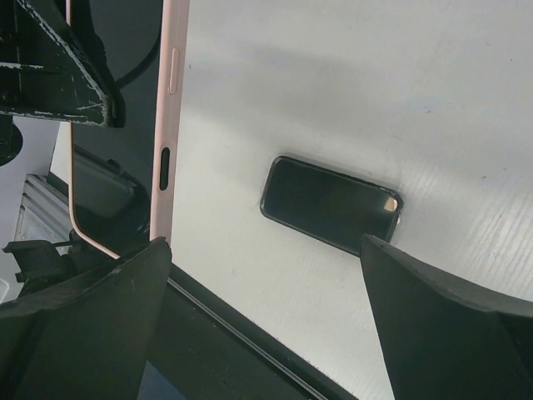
the phone at [336, 207] forward distance from tips along the gripper's axis:
13.6 centimetres
gripper lateral delta to the phone at [336, 207]:
7.5 centimetres to the right
